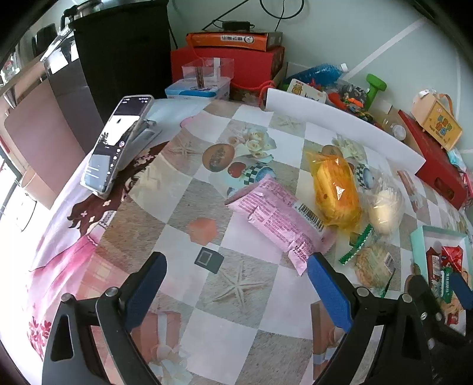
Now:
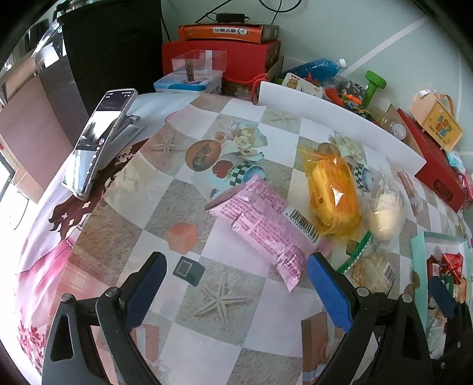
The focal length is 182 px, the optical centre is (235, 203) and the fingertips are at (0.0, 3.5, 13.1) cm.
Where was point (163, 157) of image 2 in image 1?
[182, 159]
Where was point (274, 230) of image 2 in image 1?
[285, 221]
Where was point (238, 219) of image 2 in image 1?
[254, 212]
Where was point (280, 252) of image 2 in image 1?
[291, 240]
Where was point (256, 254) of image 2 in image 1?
[269, 243]
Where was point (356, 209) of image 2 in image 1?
[357, 203]
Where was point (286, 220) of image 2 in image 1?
[295, 212]
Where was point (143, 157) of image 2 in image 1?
[164, 159]
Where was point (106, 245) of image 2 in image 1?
[131, 238]
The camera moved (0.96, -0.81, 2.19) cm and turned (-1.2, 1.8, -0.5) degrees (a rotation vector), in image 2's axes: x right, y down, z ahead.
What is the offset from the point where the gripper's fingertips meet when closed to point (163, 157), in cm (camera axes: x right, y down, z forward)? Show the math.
Match in image 1: (182, 159)
Lens distortion: too large to triangulate
Depth by eye ≈ 19.7 cm
Right of the camera ≈ -8.4 cm
Down from the camera ≈ -5.4 cm
Offset = (right, down, depth) - fingertips = (-8.4, -5.4, 19.7) - (0.0, 3.5, 13.1) = (-8.4, -8.9, 6.6) cm
If I closed now, would that point be between the fingertips? no
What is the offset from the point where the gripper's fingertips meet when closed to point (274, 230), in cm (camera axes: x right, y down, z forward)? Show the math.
Match in image 1: (285, 221)
Lens distortion: small
Corrected for the turn = (285, 221) rotated by (1.2, -1.8, 0.5) degrees = (279, 217)
Shift in y = 217 - 230 = -13 px
Pixels from centre = 217 - 203 = 14 px
Depth = (focal length × move down - pixels from centre × move ahead) / shift = (182 × (-0.81) - 14 × 2.19) / (-13) = (-147.42 - 30.66) / (-13) = -178.08 / (-13) = 13.7 cm
Right of the camera = (x - centre x) × depth / focal length = (274 - 235) × 13.7 / 182 = 2.9 cm
Down from the camera = (y - centre y) × depth / focal length = (230 - 203) × 13.7 / 182 = 2.0 cm
Offset = (right, down, depth) - fingertips = (2.9, 2.0, 13.7) - (0.0, 3.5, 13.1) = (2.9, -1.5, 0.6) cm
If I closed now, would that point be between the fingertips? maybe
